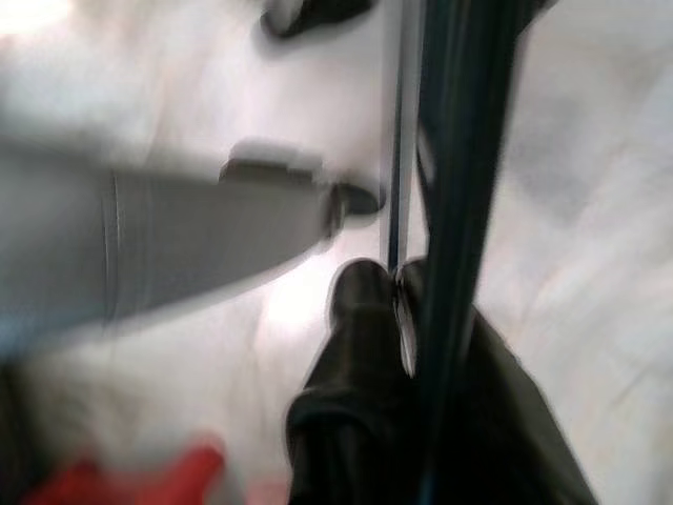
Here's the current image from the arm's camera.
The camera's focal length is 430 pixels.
Q1. The spot at pixel (595, 110) — depth? Round it.
A1. 0.59 m.

Q2. Say the depth of the spot at pixel (613, 153). Round it.
A2. 0.60 m.

Q3. Compute the norm of the vector from the spot at pixel (561, 347) to the spot at pixel (613, 153). Round it.
A3. 0.30 m.

Q4. Which is nearest the camera out of the spot at pixel (259, 349) and the spot at pixel (556, 201)?
A4. The spot at pixel (556, 201).

